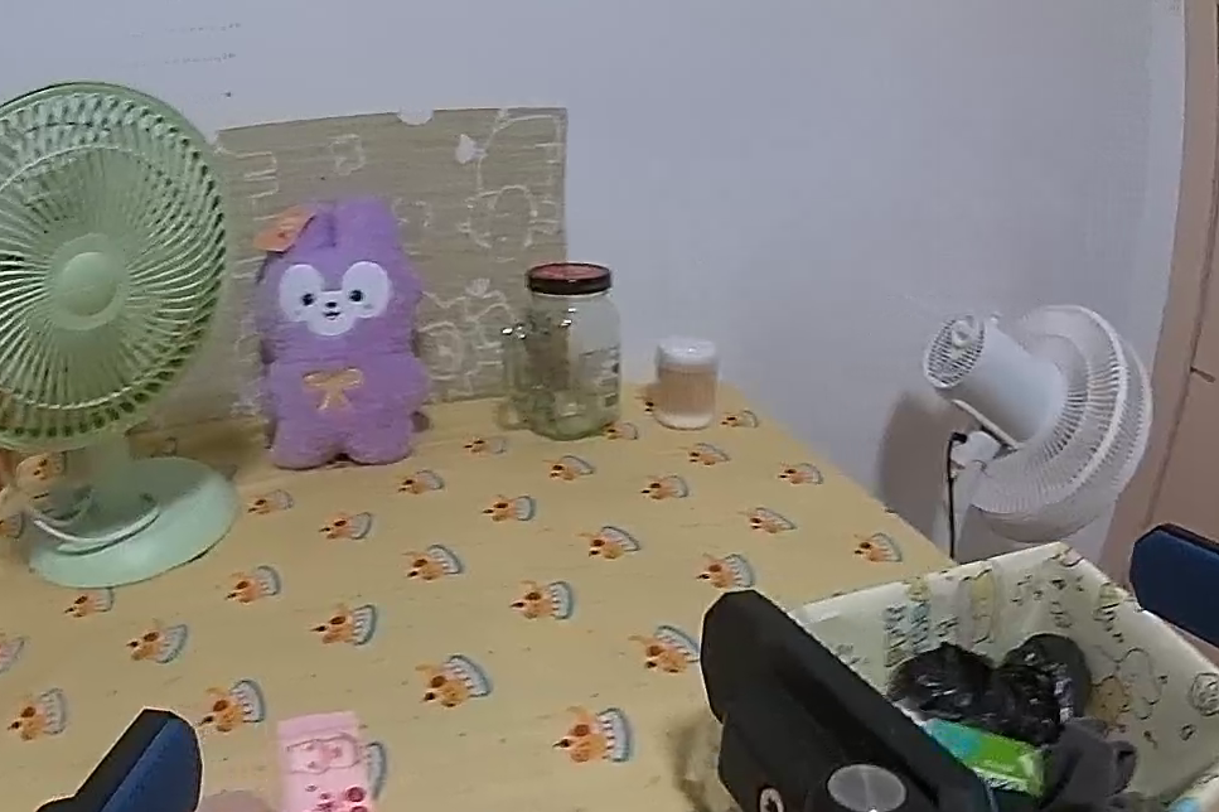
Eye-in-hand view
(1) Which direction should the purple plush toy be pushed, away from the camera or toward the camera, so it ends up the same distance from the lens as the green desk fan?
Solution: Toward the camera
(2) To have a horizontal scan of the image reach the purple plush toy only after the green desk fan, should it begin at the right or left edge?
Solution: Left
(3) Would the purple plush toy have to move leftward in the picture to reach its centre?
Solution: No
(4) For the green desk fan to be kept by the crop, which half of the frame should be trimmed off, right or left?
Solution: Right
